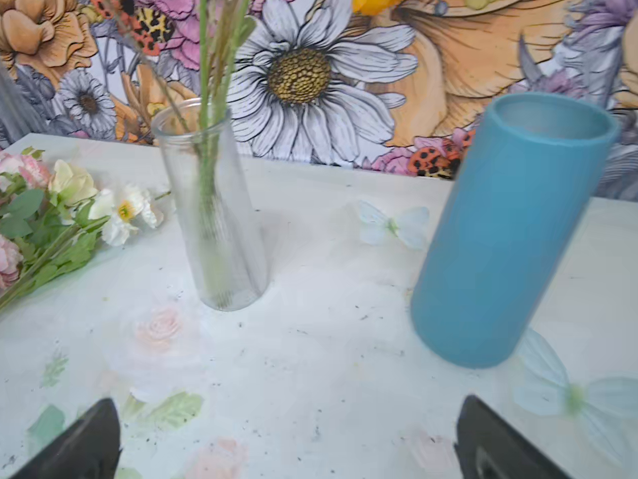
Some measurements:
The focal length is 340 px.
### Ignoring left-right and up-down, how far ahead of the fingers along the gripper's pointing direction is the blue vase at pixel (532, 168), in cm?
12.8cm forward.

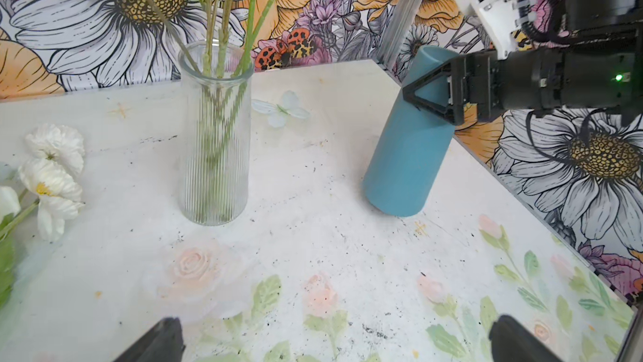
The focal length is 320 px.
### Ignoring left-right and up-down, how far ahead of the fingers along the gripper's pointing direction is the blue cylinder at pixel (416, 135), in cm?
30.6cm forward.

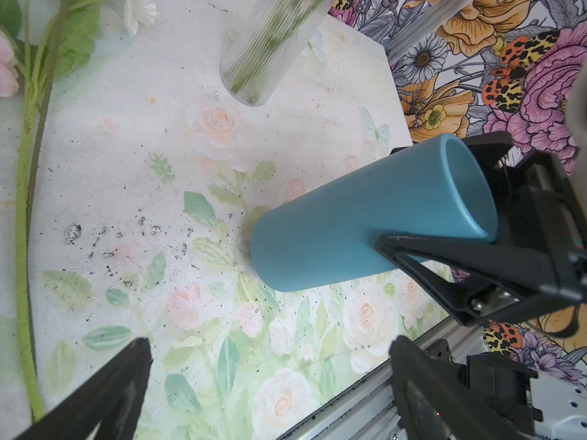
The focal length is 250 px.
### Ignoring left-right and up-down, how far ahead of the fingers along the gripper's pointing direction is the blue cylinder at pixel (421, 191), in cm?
7.5cm forward.

